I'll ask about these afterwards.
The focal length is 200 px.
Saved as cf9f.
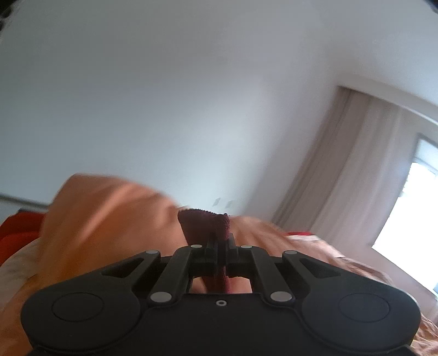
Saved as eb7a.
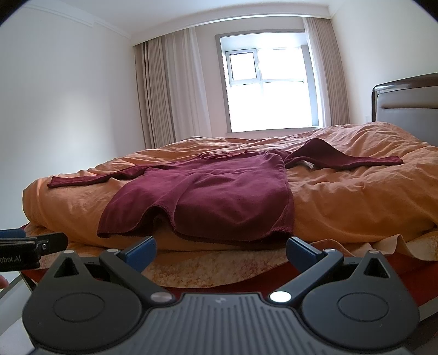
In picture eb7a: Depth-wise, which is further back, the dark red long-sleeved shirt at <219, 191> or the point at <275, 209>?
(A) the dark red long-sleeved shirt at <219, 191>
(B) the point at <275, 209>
(A)
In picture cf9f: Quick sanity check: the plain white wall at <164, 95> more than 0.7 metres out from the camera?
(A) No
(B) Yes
(B)
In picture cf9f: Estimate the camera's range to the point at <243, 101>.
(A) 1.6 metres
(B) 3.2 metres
(A)
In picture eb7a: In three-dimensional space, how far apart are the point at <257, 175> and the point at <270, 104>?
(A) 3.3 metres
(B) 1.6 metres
(A)
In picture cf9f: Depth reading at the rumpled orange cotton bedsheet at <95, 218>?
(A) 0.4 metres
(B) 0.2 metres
(B)
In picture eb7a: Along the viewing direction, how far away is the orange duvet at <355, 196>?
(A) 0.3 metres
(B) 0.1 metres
(A)
